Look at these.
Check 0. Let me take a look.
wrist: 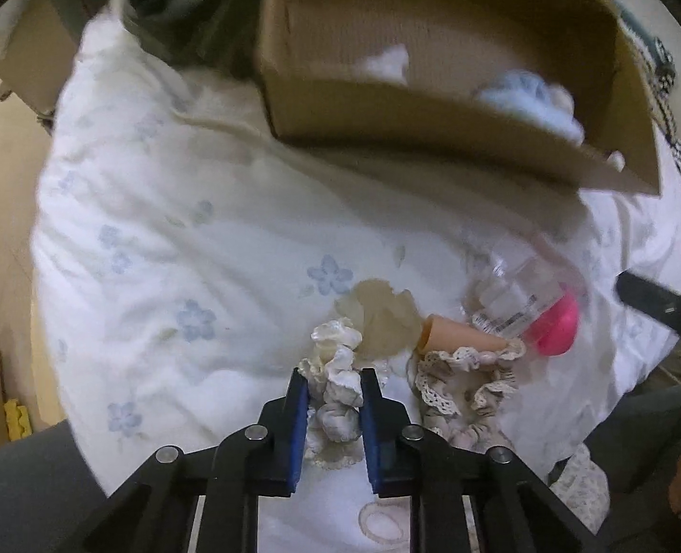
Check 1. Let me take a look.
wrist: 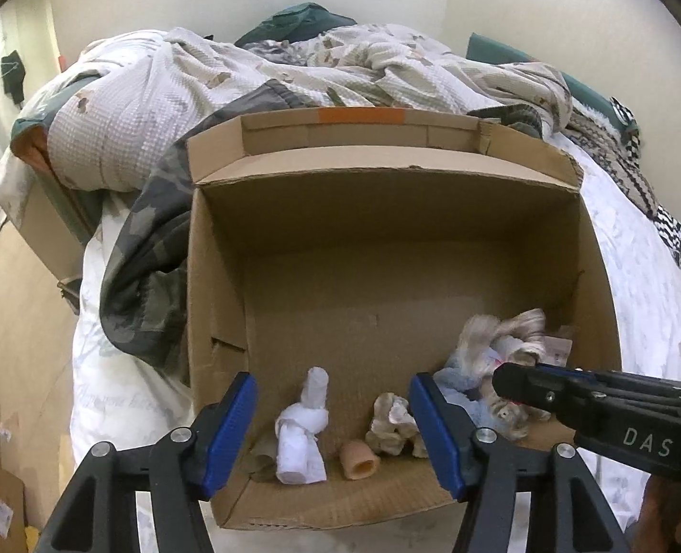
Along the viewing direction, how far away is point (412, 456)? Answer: Approx. 0.181 m
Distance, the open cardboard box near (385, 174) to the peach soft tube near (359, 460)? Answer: Approx. 0.171 m
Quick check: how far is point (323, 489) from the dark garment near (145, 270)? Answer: Approx. 0.223 m
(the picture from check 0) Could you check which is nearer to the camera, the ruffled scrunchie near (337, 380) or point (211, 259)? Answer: The ruffled scrunchie near (337, 380)
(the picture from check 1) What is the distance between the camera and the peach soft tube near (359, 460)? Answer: Approx. 0.156 m
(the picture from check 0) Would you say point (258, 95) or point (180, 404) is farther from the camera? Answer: Point (258, 95)
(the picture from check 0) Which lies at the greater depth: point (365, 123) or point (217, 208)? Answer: Point (217, 208)
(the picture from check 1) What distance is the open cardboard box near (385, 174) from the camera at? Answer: Approx. 0.159 m
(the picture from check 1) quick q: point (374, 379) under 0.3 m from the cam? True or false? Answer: True
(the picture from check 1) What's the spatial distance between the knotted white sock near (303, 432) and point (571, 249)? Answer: Approx. 0.255 m
